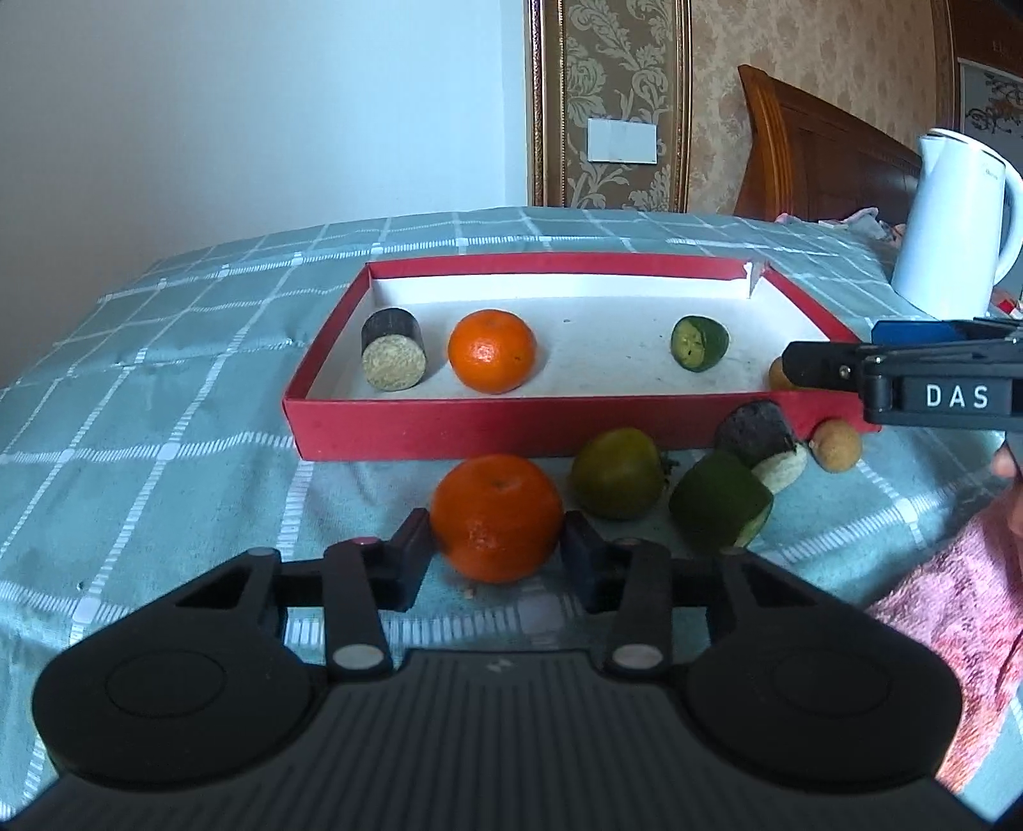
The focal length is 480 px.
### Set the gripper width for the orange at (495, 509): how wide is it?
41 millimeters

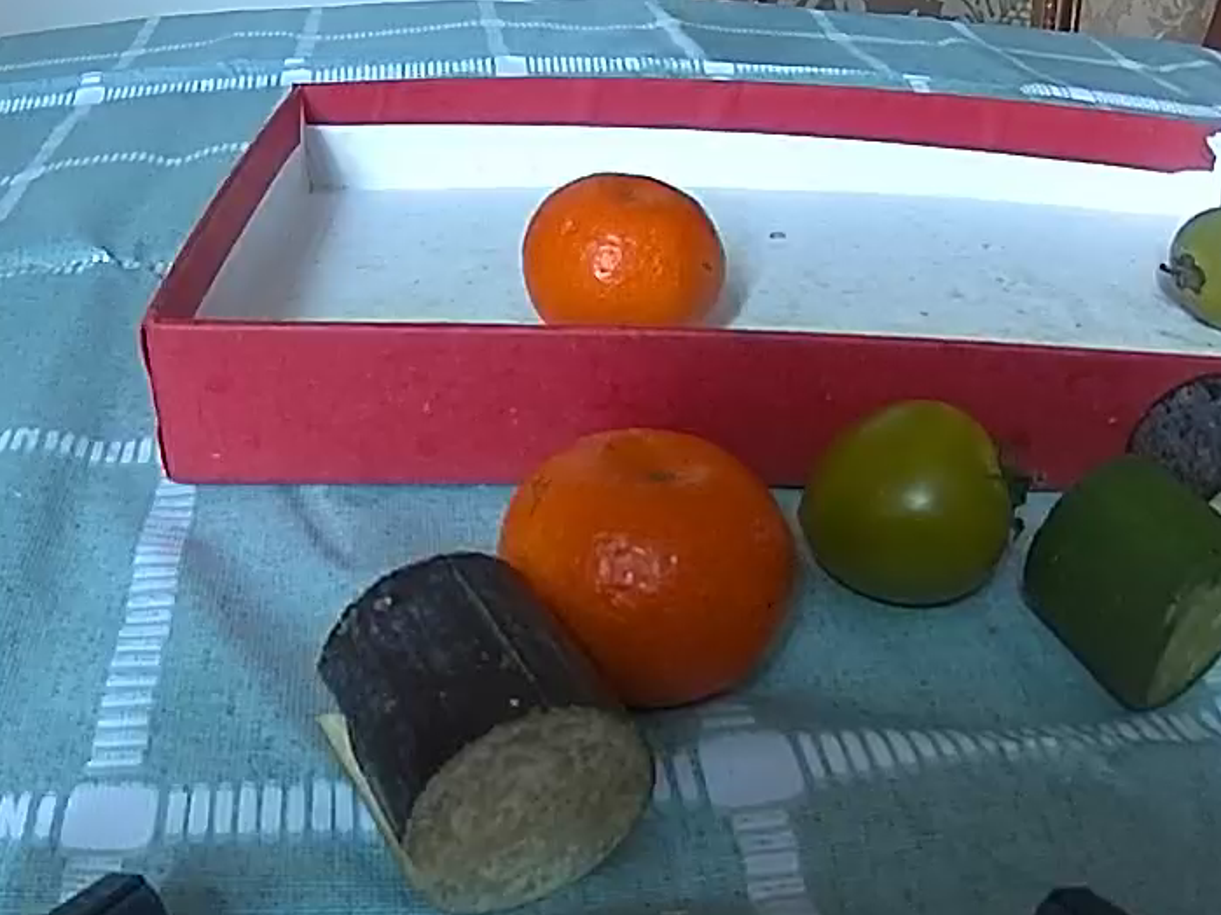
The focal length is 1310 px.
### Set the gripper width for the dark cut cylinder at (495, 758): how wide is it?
31 millimeters

